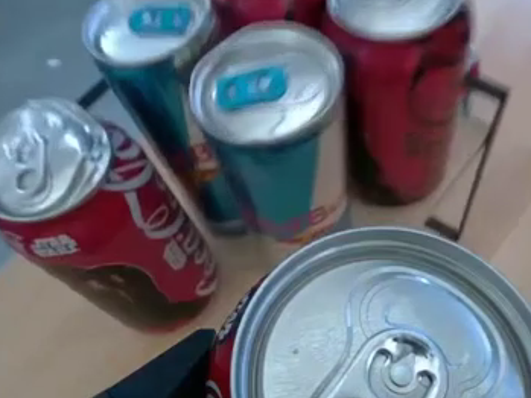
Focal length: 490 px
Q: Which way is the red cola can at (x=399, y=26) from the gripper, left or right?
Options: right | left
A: right
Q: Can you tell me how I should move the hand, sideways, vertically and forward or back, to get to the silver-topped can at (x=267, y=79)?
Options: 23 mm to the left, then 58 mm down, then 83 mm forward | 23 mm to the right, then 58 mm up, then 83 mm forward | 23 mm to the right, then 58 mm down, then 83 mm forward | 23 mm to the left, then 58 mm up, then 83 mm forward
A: 23 mm to the left, then 58 mm up, then 83 mm forward
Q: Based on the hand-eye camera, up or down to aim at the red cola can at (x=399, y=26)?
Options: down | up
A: up
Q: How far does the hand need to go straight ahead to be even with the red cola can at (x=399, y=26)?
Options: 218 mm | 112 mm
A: 112 mm
